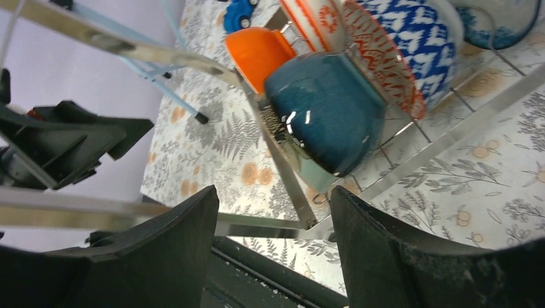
The point at (58, 124) appears at a camera distance of 0.27 metres.
Between the point at (25, 295) and the point at (43, 165), the lens is nearest to the point at (25, 295).
The point at (227, 246) lies at roughly 0.48 metres from the camera.
Measured from the camera, the point at (237, 37) is 0.31 metres away.
